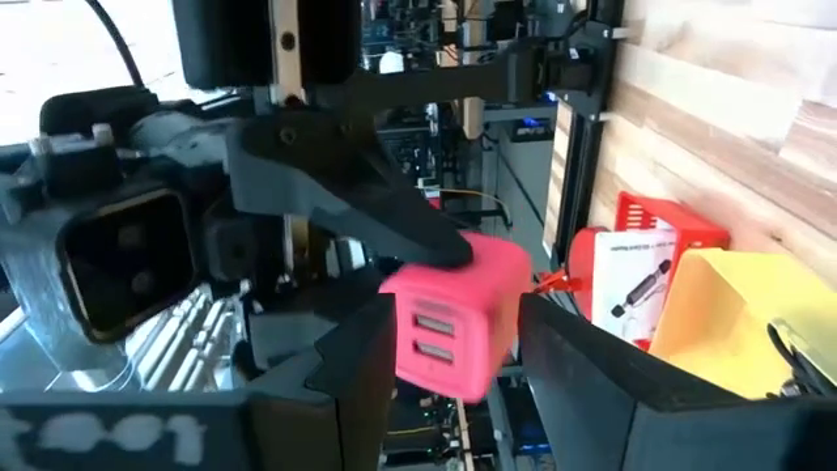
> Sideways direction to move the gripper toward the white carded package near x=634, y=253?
right
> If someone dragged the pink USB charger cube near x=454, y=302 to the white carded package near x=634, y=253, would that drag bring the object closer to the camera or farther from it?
farther
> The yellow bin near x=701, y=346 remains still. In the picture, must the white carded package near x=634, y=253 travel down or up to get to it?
down
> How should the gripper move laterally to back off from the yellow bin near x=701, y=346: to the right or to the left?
left
